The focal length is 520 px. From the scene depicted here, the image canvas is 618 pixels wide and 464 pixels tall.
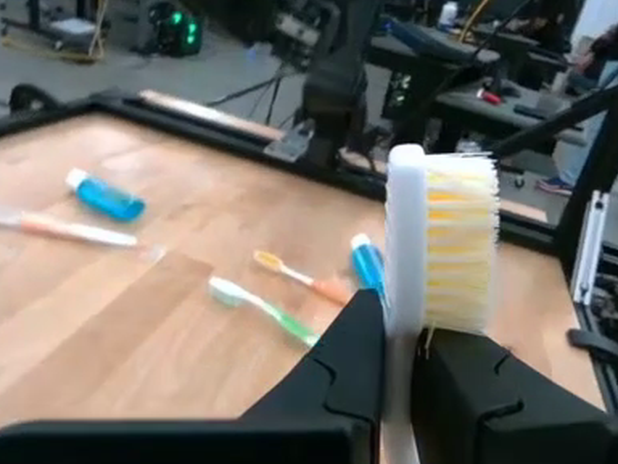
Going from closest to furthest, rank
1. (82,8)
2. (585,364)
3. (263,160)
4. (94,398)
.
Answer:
(94,398)
(585,364)
(263,160)
(82,8)

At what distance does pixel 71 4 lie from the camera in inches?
186.19

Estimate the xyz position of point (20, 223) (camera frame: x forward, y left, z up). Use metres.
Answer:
(0.516, 0.278, 0.009)

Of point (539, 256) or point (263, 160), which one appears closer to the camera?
point (539, 256)

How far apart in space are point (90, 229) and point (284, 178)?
0.988 ft

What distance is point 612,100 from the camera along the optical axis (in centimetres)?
61.6

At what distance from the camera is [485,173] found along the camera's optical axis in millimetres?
86

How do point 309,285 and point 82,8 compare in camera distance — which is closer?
point 309,285

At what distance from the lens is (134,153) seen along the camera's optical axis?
721 mm

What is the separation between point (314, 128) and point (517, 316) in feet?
1.26

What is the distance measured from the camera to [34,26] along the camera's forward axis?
4.40 meters

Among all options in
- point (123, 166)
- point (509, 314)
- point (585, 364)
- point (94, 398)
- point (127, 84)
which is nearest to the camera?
point (94, 398)

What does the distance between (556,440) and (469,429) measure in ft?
0.07

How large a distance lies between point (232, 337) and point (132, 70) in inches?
174.17

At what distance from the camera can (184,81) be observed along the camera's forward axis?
172.72 inches

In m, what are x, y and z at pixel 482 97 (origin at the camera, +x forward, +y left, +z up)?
(1.310, -0.447, 0.347)

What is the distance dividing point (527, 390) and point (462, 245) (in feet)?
0.09

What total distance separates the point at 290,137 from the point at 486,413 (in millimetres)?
789

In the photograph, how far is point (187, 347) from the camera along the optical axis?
1.350 ft

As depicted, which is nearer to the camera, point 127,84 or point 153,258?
point 153,258

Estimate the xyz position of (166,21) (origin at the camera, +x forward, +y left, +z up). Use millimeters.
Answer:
(4880, 1330, 1969)

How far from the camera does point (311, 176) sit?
76.6 centimetres

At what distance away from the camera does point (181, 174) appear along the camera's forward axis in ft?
2.28
